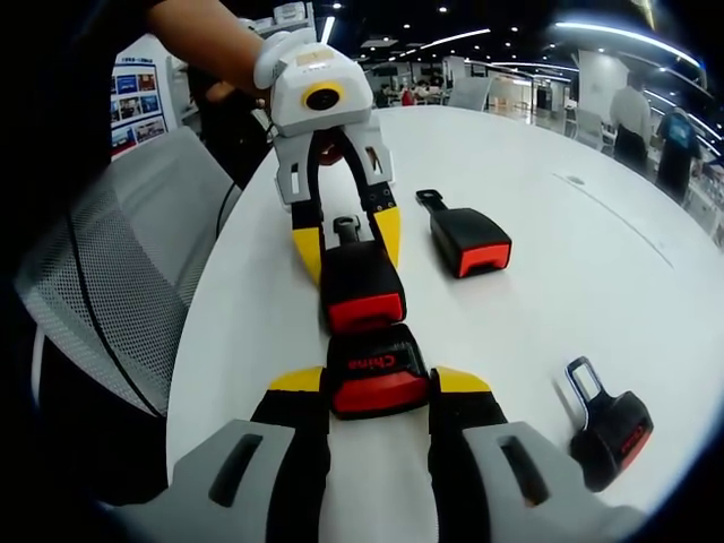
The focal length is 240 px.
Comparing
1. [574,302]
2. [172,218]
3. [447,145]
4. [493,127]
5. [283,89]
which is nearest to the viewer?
[283,89]

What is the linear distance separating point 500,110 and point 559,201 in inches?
235.12

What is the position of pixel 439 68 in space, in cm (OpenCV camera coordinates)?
(188.7, -535.2, 455.9)

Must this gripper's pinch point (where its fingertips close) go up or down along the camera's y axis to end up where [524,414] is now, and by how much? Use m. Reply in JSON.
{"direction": "down", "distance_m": 0.025}

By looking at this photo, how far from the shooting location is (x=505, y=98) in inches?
160.81

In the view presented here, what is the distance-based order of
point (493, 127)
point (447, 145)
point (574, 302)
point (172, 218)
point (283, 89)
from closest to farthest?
point (283, 89) → point (574, 302) → point (172, 218) → point (447, 145) → point (493, 127)

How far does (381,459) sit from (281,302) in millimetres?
148

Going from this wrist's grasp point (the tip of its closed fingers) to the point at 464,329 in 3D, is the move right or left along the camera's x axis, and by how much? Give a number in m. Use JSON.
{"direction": "right", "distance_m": 0.062}

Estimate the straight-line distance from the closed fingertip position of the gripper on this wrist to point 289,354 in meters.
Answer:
0.068

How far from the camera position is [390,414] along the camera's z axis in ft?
0.369

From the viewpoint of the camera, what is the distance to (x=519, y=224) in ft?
0.792

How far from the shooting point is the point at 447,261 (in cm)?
20.2

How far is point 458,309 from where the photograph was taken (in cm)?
16.8

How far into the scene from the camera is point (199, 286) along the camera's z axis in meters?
0.229

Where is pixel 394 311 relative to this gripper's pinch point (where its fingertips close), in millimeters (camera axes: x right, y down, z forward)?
(11, -35, 20)

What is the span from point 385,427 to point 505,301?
0.420 feet

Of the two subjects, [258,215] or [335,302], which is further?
[258,215]

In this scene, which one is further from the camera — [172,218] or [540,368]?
[172,218]

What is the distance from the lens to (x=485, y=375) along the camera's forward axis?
12.6cm

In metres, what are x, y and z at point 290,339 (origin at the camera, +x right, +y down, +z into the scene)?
(-0.059, 0.054, 0.166)

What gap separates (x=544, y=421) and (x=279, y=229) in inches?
13.21

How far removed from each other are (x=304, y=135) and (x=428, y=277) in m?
0.155

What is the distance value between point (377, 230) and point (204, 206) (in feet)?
1.094

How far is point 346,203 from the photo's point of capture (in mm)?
327

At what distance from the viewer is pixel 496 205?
28.0 cm

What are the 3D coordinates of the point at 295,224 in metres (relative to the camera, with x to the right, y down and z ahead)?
(-0.057, -0.034, 0.180)
